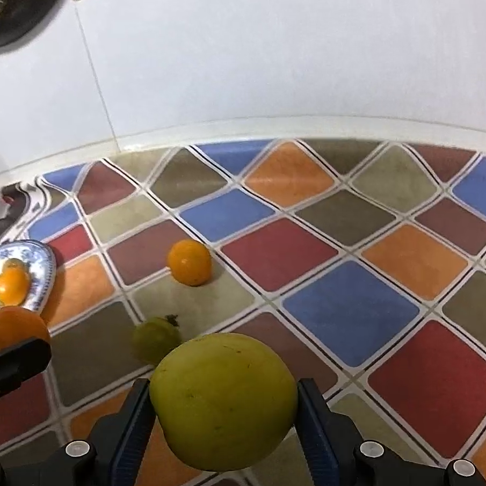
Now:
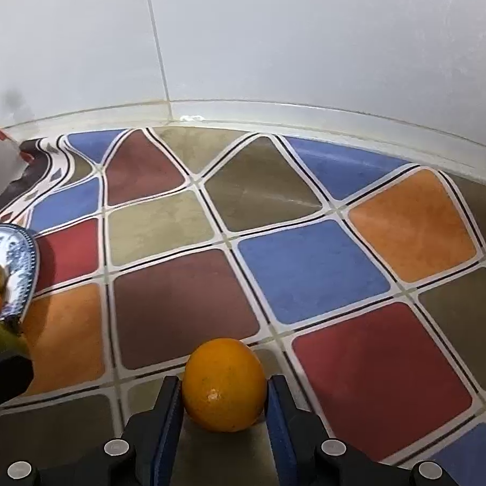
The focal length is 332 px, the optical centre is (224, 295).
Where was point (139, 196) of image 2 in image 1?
[107, 205]
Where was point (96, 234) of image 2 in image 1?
[85, 232]
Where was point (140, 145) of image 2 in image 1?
[101, 171]
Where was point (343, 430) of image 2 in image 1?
[258, 279]
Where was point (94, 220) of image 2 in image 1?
[80, 225]
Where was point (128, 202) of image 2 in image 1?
[100, 209]
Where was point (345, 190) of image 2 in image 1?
[239, 168]
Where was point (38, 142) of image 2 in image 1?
[18, 184]
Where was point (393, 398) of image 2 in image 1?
[285, 259]
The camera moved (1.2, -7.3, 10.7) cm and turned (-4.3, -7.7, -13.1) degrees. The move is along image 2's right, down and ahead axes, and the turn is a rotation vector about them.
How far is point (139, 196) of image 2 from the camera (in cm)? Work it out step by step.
Match in image 1: (107, 205)
Lens distortion: too large to triangulate
Depth by eye ≈ 25.3 cm
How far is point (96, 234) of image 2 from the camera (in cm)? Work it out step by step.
Match in image 1: (85, 232)
Lens distortion: too large to triangulate
Depth by eye ≈ 22.4 cm
